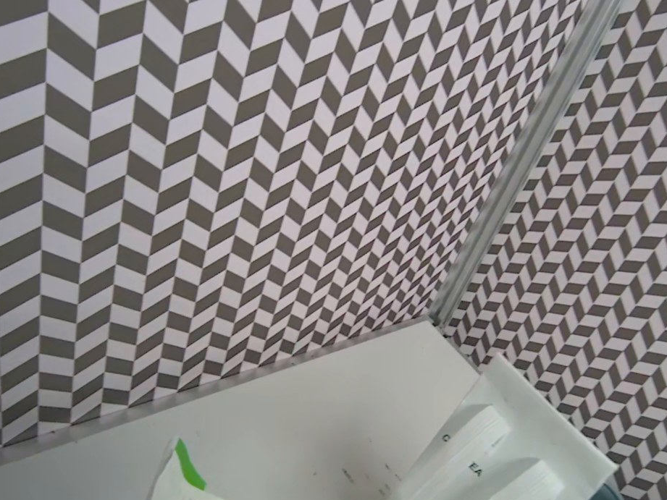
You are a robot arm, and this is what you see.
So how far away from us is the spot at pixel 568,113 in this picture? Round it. approximately 66 centimeters
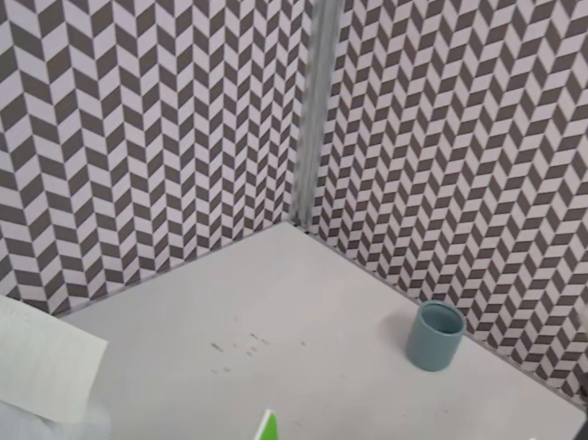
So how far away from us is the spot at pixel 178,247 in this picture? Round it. approximately 79 centimeters
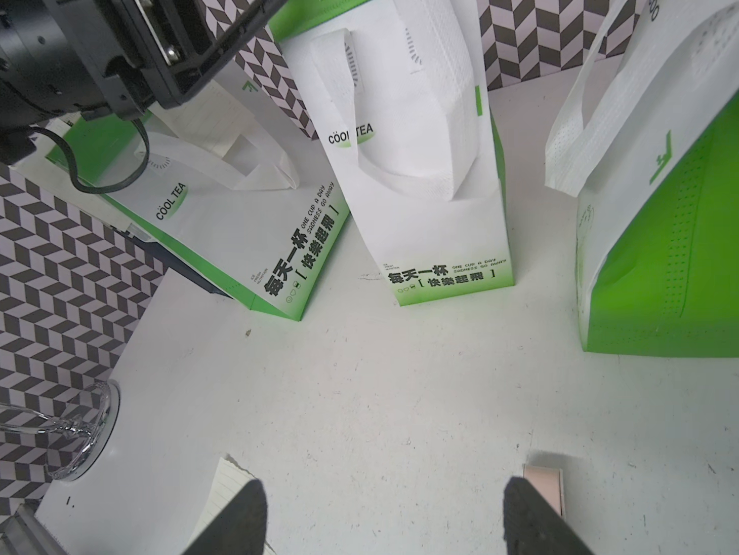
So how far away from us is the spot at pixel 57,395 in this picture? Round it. approximately 58 centimeters
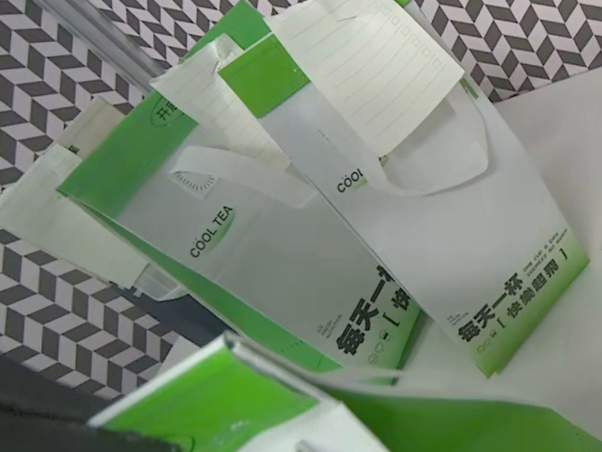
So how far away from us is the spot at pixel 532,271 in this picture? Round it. approximately 40 centimeters
